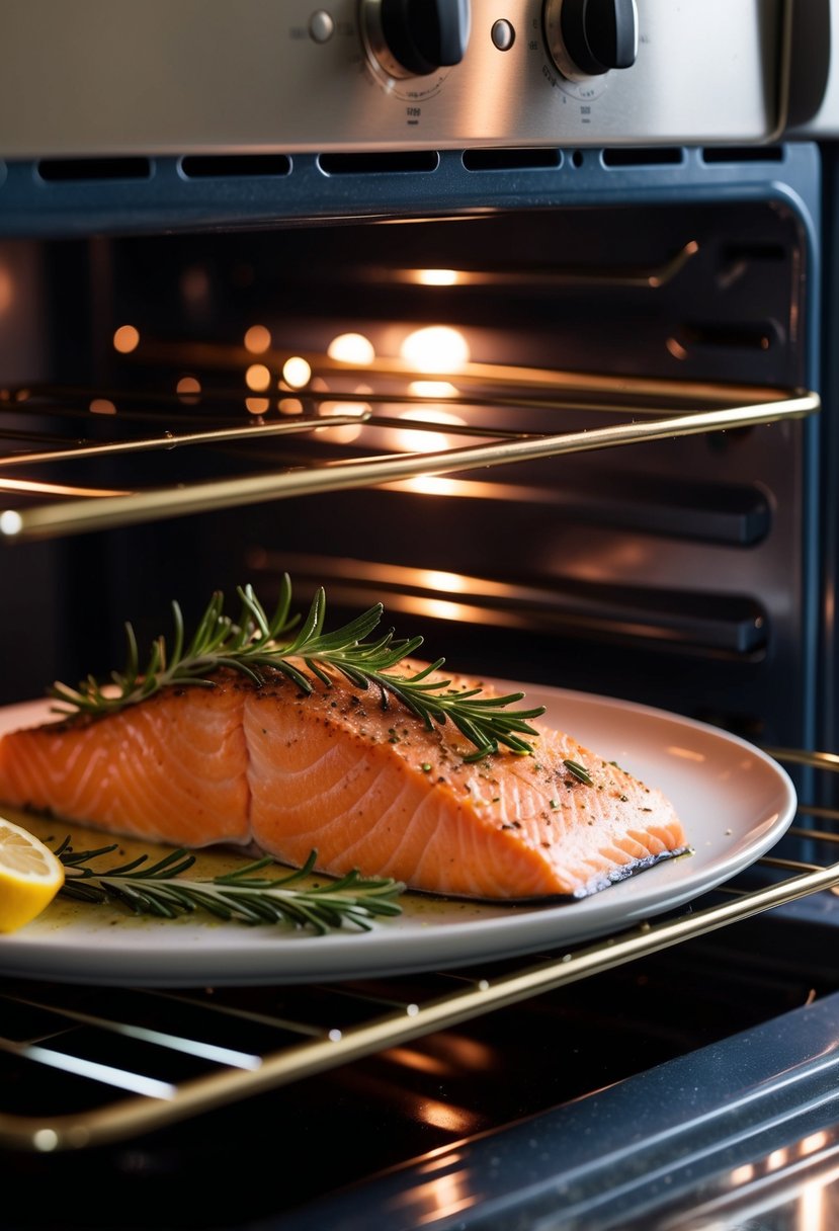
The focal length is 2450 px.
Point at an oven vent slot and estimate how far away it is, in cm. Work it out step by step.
Location: (379, 163)
Edges: (318, 164), (439, 160)
Apparent size = √((439 - 318)² + (164 - 160)²) = 121 px
Real size ≈ 5.3 cm
Depth = focal length · real size / apparent size = 2450 · 5.3 / 121 = 107.3 cm
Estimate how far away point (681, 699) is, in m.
1.361
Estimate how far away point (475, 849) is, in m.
1.075
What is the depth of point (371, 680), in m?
1.176
